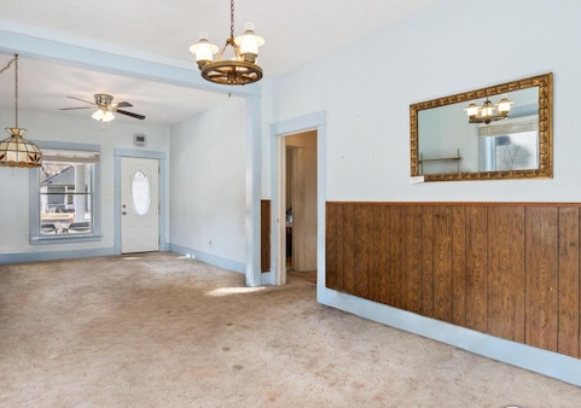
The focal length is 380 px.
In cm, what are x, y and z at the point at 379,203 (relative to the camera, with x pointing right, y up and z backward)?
(85, 0, -379)

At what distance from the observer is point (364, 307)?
394 cm

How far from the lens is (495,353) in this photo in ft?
9.78

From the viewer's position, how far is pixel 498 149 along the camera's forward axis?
9.71 ft

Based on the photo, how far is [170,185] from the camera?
8326 millimetres

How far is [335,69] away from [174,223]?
525cm

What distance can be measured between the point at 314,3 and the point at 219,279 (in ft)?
12.5

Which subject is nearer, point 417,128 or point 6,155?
point 417,128

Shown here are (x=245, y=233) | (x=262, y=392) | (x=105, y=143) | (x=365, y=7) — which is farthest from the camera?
(x=105, y=143)

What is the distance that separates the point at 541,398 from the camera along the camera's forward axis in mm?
2415

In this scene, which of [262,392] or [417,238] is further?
[417,238]

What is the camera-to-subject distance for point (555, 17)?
2721 millimetres

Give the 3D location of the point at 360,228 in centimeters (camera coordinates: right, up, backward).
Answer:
(70, -25, -397)

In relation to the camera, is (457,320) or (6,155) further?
(6,155)

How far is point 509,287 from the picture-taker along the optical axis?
9.50 ft

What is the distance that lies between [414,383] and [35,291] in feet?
14.7

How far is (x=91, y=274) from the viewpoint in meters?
5.63

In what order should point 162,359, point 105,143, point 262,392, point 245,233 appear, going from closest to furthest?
1. point 262,392
2. point 162,359
3. point 245,233
4. point 105,143

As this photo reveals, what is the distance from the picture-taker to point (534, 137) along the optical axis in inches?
110

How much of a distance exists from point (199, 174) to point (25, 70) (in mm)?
3310

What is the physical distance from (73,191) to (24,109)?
1.74 meters

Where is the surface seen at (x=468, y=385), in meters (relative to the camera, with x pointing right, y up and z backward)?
(1.13, -1.17, -2.55)

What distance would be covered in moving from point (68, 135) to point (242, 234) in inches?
163
